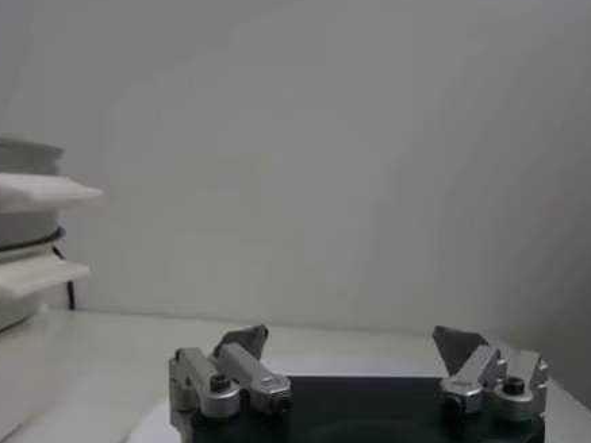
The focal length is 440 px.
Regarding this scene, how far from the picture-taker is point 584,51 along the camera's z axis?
56.4cm

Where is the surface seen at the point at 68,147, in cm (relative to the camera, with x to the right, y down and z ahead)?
(-30.7, -10.0, 62.7)

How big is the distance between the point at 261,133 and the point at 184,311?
275 mm

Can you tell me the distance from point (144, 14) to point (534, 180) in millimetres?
571

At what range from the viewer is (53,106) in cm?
62.1

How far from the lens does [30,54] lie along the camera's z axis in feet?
2.017

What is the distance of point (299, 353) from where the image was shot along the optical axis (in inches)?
21.53

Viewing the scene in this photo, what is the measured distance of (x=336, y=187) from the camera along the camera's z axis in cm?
60.9

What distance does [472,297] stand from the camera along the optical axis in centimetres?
61.8

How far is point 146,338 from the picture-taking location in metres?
0.565

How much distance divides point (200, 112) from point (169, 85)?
0.053m

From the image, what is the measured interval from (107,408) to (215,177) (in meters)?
0.321

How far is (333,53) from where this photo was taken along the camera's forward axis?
0.587m

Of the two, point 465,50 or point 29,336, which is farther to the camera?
point 465,50

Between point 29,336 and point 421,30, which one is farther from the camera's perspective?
point 421,30

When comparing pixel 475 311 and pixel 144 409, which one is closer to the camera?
pixel 144 409

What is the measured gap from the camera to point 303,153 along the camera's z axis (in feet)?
1.991

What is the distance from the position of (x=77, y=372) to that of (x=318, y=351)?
267 mm

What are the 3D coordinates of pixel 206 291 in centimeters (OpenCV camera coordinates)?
(-12.5, 9.9, 64.0)

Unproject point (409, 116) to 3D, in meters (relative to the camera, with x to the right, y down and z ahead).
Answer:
(0.154, -0.141, 0.590)

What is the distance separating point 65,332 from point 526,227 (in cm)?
62.7
